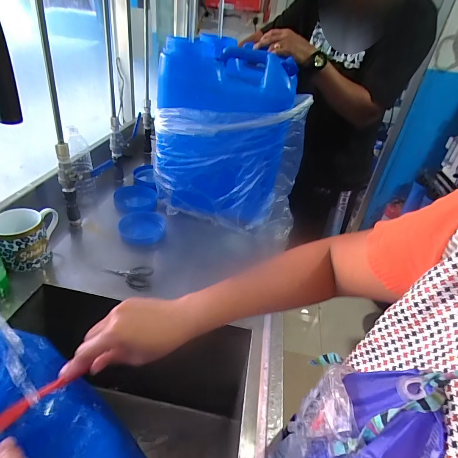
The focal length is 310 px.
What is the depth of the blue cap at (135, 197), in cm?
88.8
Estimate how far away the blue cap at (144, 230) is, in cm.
78.8
